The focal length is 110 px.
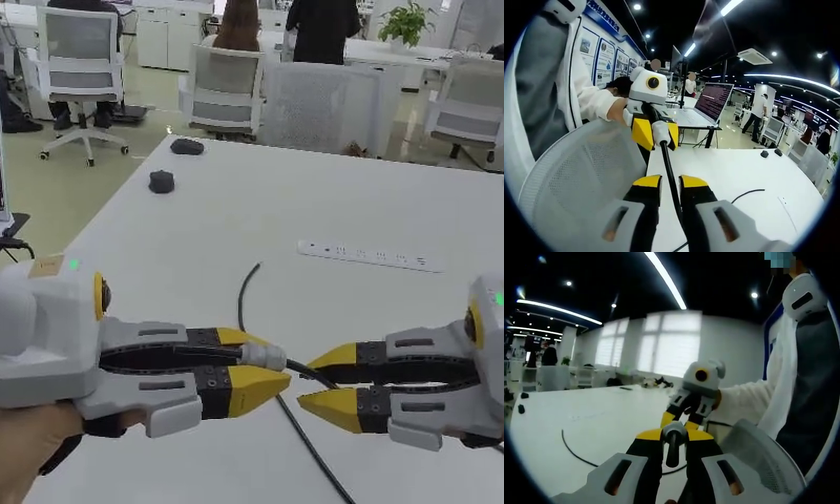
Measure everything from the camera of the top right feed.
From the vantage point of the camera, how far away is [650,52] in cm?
380.0

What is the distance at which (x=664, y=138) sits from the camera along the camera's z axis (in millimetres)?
124

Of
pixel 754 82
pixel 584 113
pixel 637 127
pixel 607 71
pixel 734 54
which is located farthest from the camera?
pixel 754 82

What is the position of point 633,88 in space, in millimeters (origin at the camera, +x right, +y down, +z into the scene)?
(-75, -75, 197)

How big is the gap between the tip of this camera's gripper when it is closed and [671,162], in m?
0.359

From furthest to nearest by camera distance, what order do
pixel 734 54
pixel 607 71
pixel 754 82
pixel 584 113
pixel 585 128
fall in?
pixel 754 82, pixel 607 71, pixel 734 54, pixel 584 113, pixel 585 128

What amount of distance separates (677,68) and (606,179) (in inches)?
61.80

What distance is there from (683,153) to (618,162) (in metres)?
0.348

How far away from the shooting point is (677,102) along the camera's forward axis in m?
1.554

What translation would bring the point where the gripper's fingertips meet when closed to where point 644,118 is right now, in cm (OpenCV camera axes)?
(-4.2, -7.2, 2.2)

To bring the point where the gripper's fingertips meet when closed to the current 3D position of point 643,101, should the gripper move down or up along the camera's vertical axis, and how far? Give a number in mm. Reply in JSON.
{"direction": "up", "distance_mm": 112}

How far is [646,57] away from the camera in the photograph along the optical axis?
3.983m

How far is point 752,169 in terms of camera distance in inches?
17.48

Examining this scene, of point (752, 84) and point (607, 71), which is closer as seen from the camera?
point (607, 71)

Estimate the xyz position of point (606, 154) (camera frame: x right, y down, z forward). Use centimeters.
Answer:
(-16.6, 6.9, 23.9)

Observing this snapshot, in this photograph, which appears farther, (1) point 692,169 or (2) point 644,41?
(2) point 644,41

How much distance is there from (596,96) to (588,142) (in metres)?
0.136

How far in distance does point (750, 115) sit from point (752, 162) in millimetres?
3317

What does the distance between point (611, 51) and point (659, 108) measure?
2.482m

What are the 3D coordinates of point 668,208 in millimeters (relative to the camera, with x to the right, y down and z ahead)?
(-9, 238, 257)

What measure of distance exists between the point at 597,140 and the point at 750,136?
13.450ft

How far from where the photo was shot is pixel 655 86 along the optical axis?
0.206 meters

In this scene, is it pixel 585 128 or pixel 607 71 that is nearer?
pixel 585 128

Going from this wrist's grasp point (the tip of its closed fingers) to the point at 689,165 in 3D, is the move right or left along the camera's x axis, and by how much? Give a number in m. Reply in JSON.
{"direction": "right", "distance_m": 0.073}

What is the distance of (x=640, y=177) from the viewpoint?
352 millimetres

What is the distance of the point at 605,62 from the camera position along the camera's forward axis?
1601 millimetres

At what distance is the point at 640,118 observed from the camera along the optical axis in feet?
0.478
